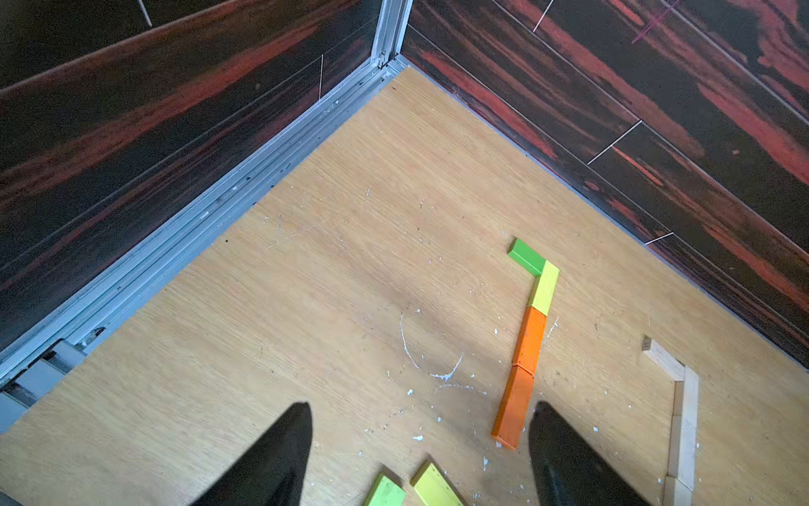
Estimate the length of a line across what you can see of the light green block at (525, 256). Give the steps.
Real span: about 6.5 cm
Endpoints: (511, 245), (543, 270)
Span in pixels = sqrt((543 - 511)^2 + (270 - 245)^2) = 41 px
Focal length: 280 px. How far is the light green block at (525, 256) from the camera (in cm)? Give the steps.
Distance = focal length * real span / span in pixels = 280 * 6.5 / 41 = 44.4 cm
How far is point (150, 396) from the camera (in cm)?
26.2
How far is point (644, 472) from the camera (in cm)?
40.4
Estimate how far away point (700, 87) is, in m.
0.399
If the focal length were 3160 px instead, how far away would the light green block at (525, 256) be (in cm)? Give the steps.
Distance = focal length * real span / span in pixels = 3160 * 6.5 / 41 = 501.0 cm
